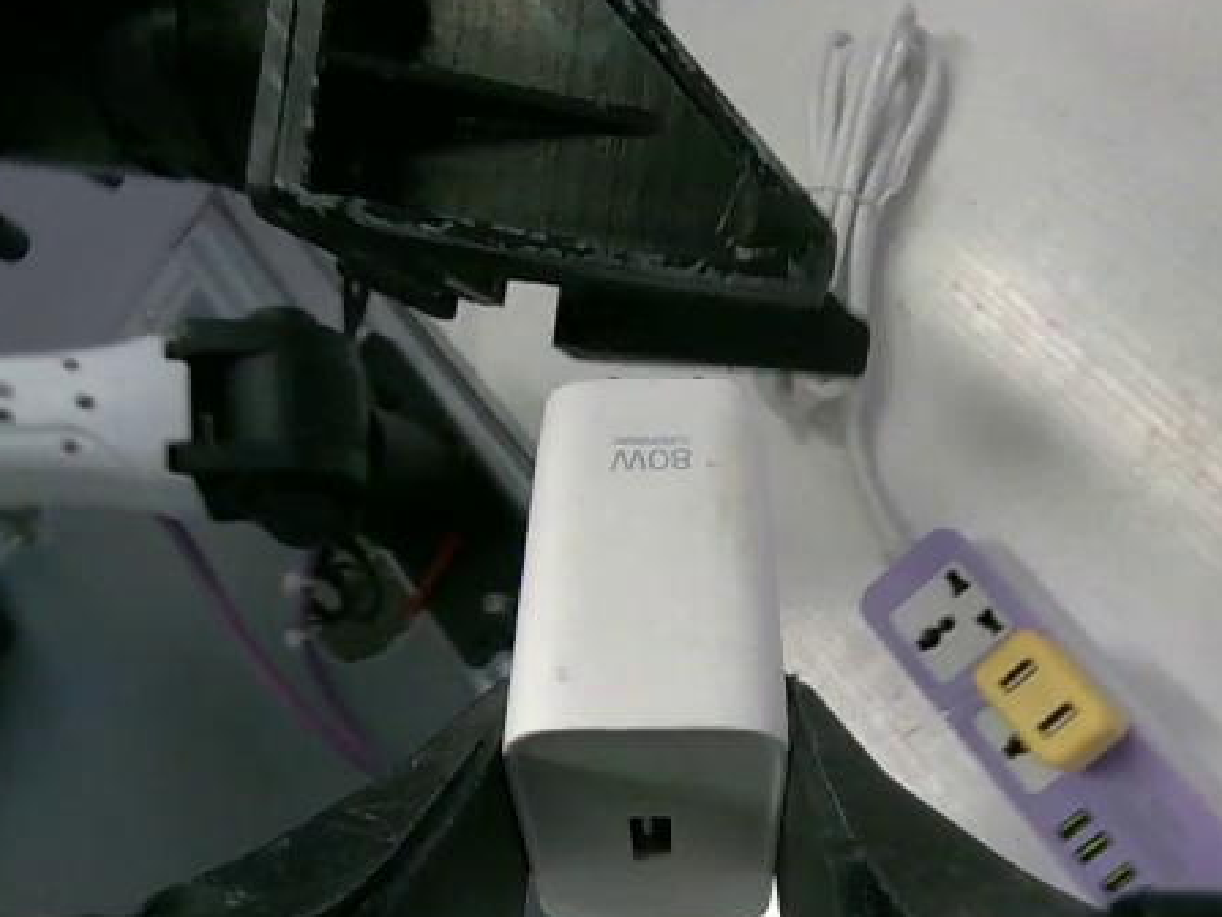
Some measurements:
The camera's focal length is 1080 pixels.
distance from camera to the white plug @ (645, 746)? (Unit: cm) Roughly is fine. Roughly 12 centimeters.
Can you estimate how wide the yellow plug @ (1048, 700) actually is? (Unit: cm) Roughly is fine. Roughly 3 centimeters.
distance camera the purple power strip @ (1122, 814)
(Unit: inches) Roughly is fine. Roughly 14 inches from the viewpoint.
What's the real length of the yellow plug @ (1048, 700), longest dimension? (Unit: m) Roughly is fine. About 0.05 meters, I think.
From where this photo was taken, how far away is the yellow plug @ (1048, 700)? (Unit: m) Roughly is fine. It's roughly 0.33 meters from the lens.
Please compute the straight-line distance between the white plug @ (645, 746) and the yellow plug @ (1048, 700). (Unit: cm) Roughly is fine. About 24 centimeters apart.
